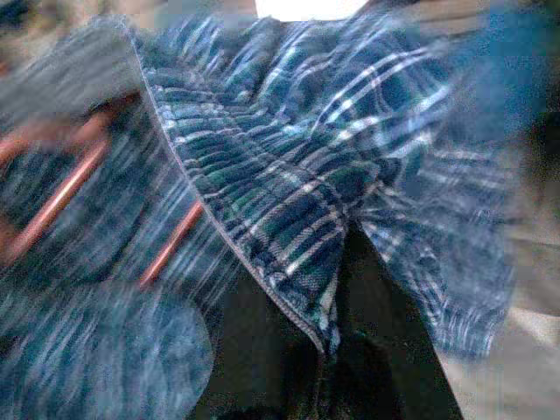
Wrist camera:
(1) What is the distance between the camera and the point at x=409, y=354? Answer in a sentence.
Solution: Along the camera's viewing axis, the point at x=409, y=354 is 58 millimetres out.
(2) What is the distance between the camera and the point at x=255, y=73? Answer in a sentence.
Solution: Along the camera's viewing axis, the point at x=255, y=73 is 112 millimetres out.
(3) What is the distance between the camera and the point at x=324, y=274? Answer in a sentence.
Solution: Along the camera's viewing axis, the point at x=324, y=274 is 64 millimetres out.
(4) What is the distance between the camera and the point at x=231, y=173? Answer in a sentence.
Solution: Along the camera's viewing axis, the point at x=231, y=173 is 77 millimetres out.
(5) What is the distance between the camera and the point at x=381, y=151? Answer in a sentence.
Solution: Along the camera's viewing axis, the point at x=381, y=151 is 96 millimetres out.
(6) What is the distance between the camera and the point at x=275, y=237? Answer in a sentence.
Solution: Along the camera's viewing axis, the point at x=275, y=237 is 64 millimetres out.
